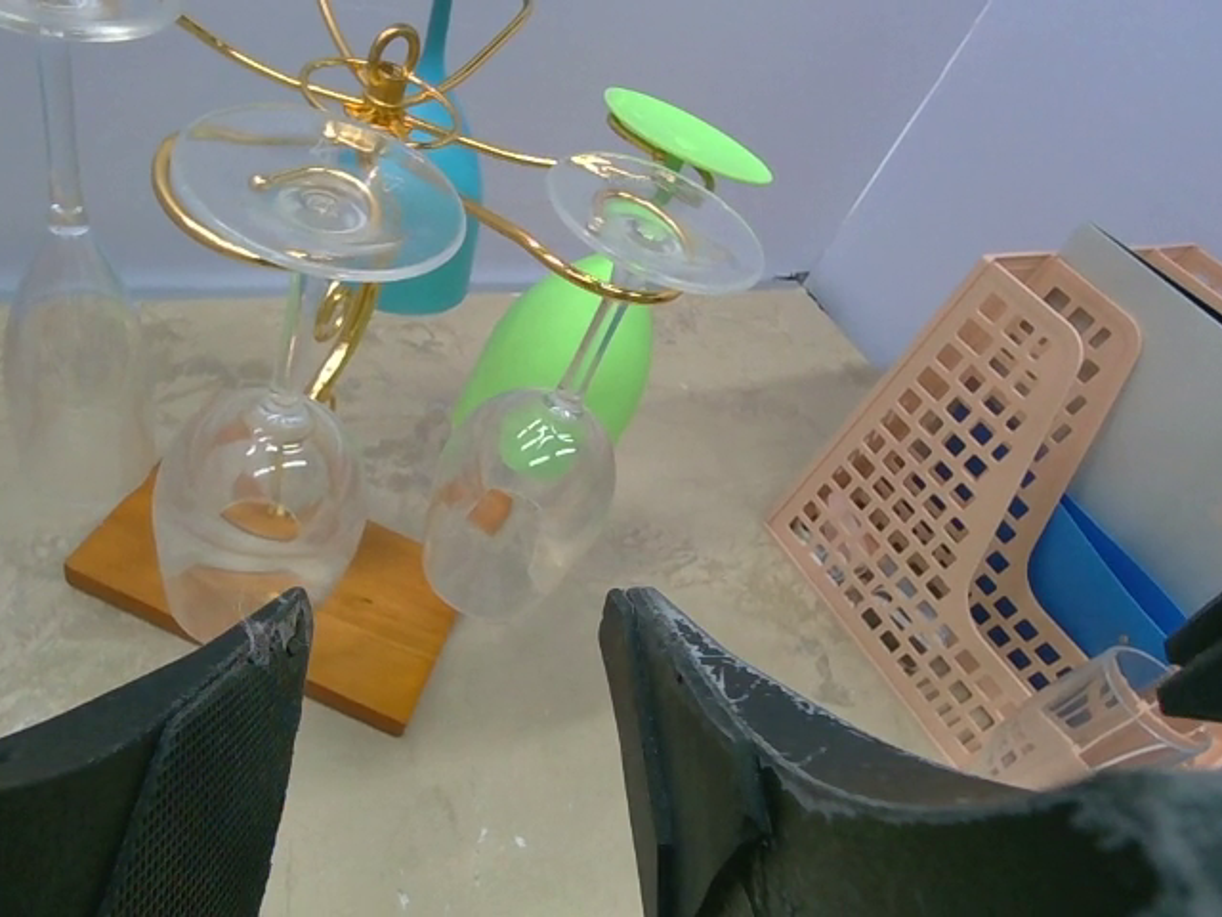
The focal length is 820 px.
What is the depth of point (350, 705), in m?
0.458
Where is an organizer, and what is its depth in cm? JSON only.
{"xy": [909, 520], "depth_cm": 57.6}
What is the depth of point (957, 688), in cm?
57.0
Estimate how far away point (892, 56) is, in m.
0.831
